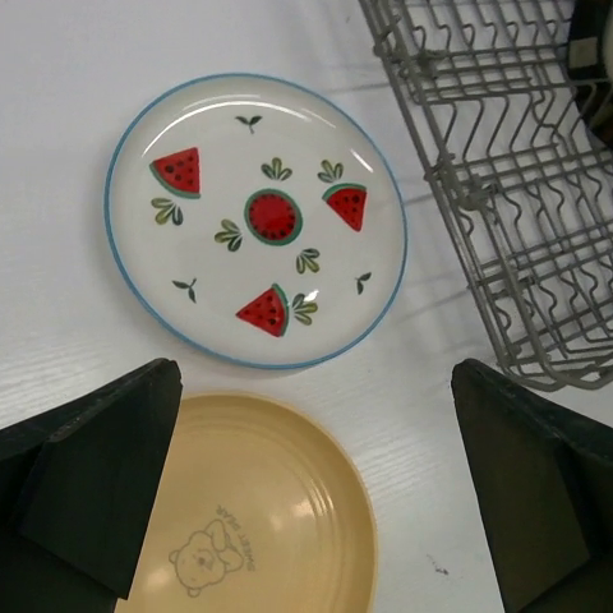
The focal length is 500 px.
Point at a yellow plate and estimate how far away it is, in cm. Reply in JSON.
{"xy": [262, 526], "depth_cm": 30.9}
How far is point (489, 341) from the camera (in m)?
0.408
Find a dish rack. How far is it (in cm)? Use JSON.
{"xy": [597, 256], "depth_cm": 46.3}
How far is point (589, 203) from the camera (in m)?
0.475
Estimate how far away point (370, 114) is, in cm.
40.2
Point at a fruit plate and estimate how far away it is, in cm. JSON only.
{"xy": [257, 217], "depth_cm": 34.3}
